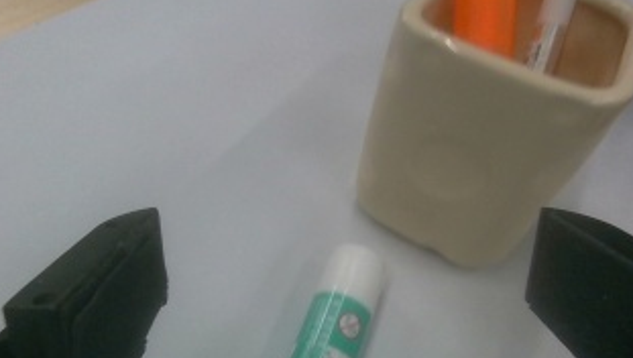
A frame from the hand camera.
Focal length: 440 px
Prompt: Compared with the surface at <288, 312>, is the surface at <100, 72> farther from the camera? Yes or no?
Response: yes

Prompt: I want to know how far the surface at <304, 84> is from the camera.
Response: Close to 30.1 centimeters.

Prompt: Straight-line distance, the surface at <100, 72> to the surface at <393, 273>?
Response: Best guess: 22.8 centimeters.

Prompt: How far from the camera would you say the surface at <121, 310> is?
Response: About 7.2 centimeters from the camera.

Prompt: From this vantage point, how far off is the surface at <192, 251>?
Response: 20.7 centimeters.

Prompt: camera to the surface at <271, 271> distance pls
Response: Around 20.4 centimeters.

